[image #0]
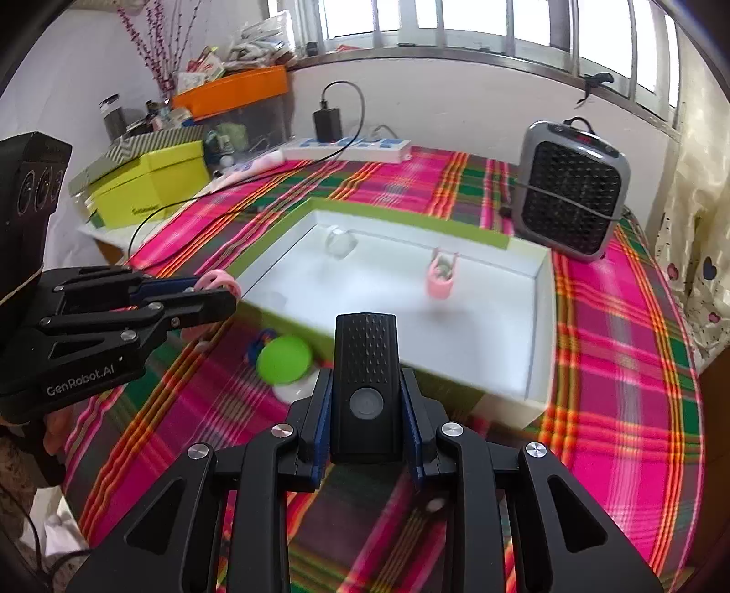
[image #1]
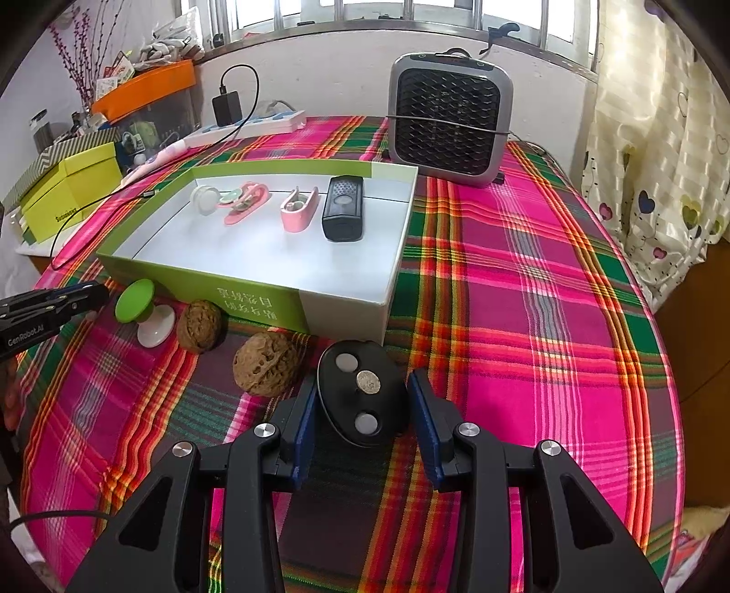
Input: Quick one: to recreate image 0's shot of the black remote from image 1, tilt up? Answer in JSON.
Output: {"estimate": "yes"}
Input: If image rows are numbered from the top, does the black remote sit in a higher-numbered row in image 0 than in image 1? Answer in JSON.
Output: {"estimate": "yes"}
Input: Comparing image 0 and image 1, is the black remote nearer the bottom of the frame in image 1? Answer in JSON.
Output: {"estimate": "no"}
